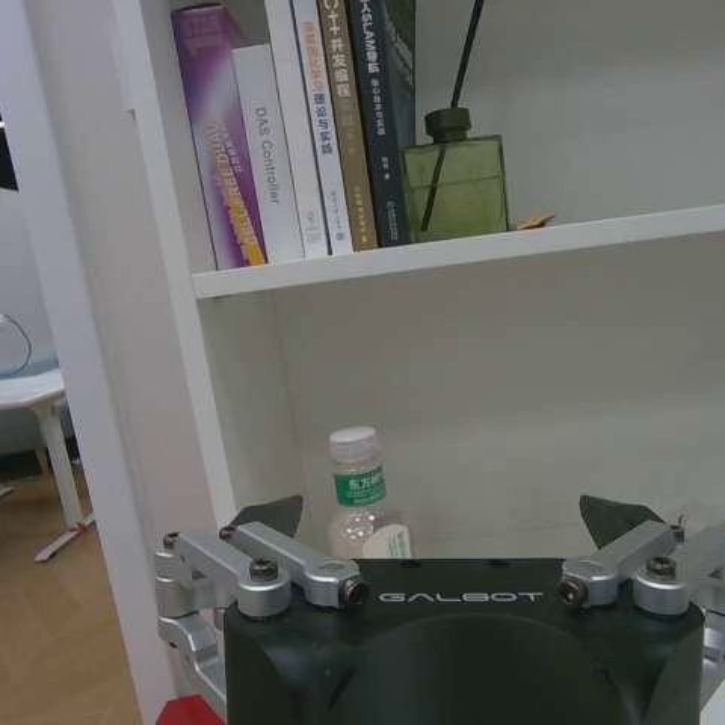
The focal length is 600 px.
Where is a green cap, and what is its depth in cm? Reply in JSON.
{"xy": [447, 124], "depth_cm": 52.1}
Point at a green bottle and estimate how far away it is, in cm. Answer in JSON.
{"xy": [467, 203], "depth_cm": 53.0}
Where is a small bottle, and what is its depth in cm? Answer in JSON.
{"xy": [364, 529], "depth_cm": 47.7}
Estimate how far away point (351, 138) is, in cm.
46.2
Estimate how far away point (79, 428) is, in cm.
69.9
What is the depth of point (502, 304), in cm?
67.3
